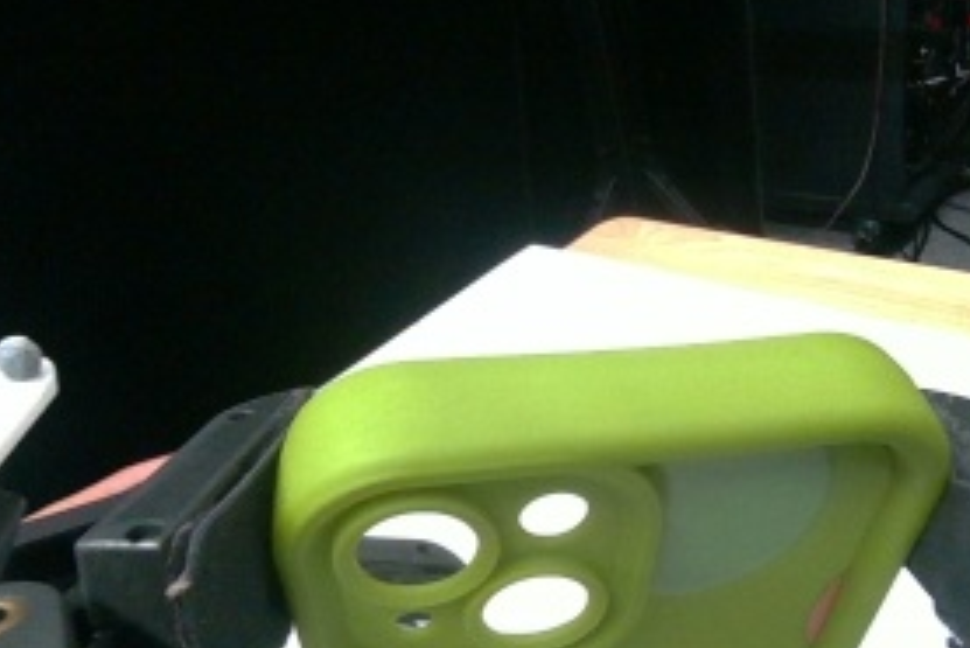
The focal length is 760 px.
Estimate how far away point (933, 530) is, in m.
0.085
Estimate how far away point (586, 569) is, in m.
0.082
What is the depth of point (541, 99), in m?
1.427
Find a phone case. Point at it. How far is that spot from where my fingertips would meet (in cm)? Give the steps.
Where the fingertips would meet: pixel (591, 438), depth ≈ 11.2 cm
Phone case: pixel (597, 534), depth ≈ 8.0 cm
Ahead = object depth − fingertip depth = 8.0 − 11.2 = -3.2 cm
Right of the fingertips ≈ -0.2 cm
Down from the fingertips ≈ 0.8 cm
Total distance = √(ahead² + right² + down²) = √((-3.2)² + (-0.2)² + 0.8²) = 3.3 cm
